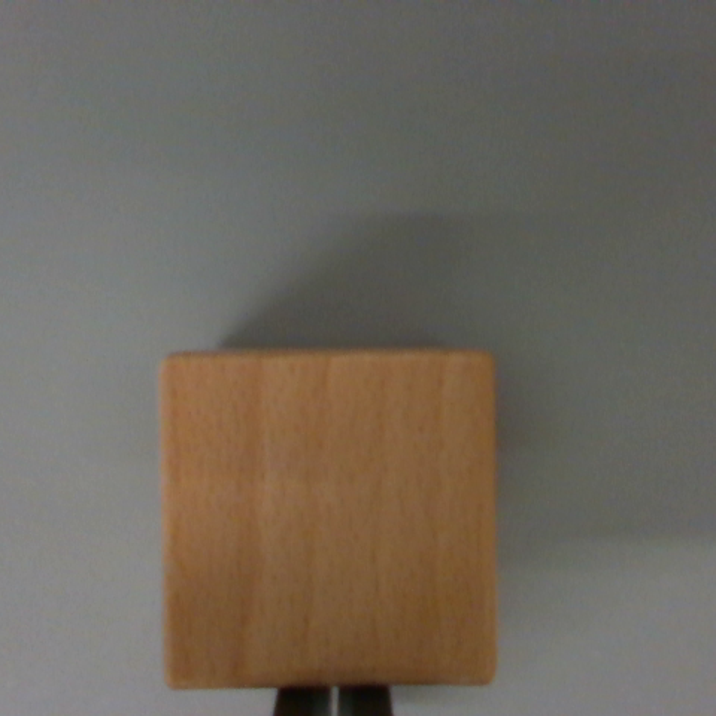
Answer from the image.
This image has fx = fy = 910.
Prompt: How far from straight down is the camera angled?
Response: 2 deg

